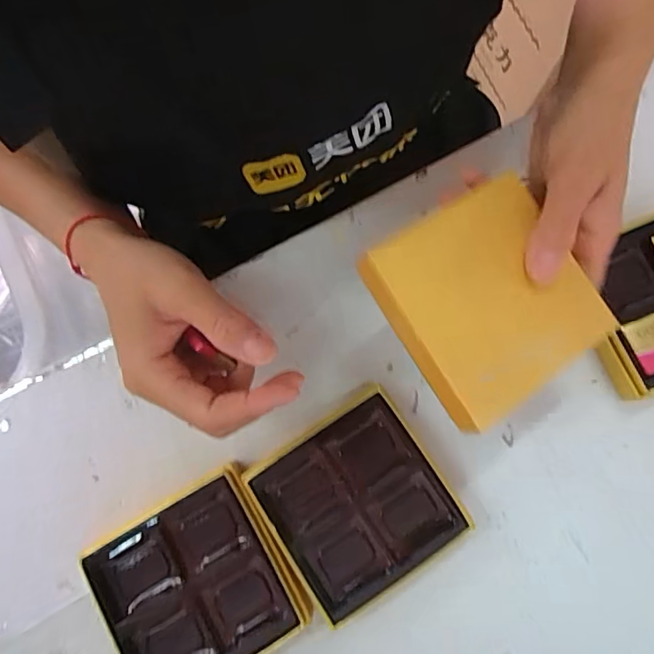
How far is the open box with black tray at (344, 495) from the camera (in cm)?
31.0
